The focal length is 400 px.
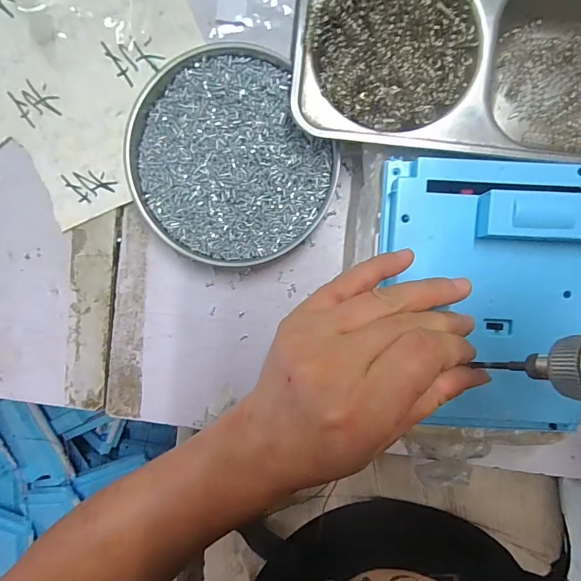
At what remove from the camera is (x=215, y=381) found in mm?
295

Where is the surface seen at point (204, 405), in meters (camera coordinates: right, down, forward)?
(-0.064, 0.086, 0.296)

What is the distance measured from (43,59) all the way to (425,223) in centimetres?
28.0

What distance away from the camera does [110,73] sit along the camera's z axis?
0.28 m

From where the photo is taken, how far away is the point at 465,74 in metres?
0.24

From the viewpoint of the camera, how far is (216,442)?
0.21 metres

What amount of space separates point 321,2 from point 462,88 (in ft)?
0.32

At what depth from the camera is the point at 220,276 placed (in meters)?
0.29

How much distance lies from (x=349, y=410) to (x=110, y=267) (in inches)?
8.65

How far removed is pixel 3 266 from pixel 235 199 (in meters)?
0.18

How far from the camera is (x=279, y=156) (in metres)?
0.28

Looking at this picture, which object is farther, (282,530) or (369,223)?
(282,530)

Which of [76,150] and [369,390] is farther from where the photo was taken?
[76,150]

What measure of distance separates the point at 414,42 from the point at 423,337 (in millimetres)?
180

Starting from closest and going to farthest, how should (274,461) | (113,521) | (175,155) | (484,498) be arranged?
(274,461)
(113,521)
(175,155)
(484,498)

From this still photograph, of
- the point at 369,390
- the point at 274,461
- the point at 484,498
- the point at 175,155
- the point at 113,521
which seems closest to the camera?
the point at 369,390

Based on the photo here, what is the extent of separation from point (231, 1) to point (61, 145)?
15.3 cm

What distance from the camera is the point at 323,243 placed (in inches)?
11.33

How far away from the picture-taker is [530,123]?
0.872 ft

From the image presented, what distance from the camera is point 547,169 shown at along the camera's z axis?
8.72 inches

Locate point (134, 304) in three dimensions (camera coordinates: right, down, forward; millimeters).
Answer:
(-115, 11, 299)

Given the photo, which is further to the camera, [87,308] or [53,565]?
[87,308]

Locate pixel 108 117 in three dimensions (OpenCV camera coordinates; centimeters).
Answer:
(-12.5, -11.9, 28.6)
